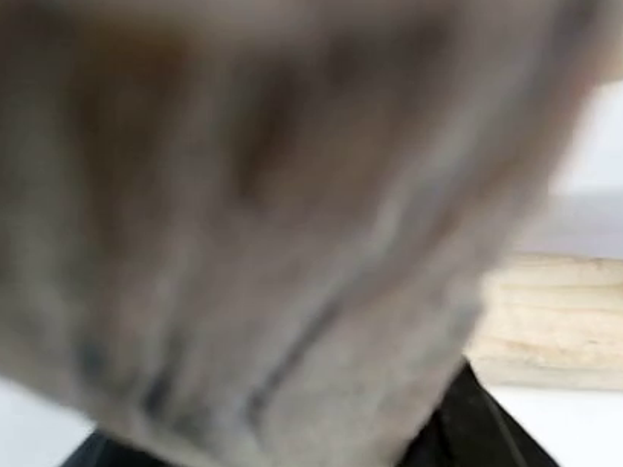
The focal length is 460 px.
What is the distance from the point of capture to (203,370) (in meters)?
0.05

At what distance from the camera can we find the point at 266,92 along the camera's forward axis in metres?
0.04

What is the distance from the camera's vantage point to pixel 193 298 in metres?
0.04

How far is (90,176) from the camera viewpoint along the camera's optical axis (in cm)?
4.0

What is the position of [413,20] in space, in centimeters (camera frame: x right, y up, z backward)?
(0.8, 1.7, -3.9)

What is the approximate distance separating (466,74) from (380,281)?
0.02 metres

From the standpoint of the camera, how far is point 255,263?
0.138 feet

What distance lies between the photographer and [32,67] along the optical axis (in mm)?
38

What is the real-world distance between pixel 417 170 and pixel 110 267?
0.03m

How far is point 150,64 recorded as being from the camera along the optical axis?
0.04 m

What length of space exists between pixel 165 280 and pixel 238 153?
13 mm

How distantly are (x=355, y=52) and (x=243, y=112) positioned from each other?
0.01 m

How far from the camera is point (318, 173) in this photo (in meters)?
0.04

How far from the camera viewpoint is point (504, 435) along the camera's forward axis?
0.06m

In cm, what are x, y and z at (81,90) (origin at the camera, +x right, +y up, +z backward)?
(-1.8, 1.1, -3.8)

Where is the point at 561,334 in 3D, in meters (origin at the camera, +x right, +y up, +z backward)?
(0.061, -0.025, -0.110)

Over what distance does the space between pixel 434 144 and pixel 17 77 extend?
34 mm
